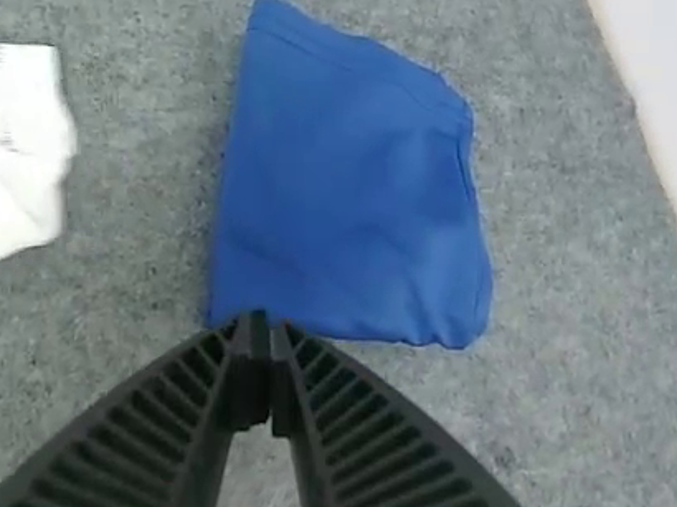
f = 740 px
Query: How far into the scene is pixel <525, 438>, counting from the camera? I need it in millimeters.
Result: 407 mm.
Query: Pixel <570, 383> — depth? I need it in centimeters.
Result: 42.9 cm.
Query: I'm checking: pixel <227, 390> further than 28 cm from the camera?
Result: No.
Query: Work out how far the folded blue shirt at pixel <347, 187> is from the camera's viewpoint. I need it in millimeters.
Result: 381 mm.
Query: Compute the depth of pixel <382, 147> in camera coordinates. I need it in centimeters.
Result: 39.7 cm.
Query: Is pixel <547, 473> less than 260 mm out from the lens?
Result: No.
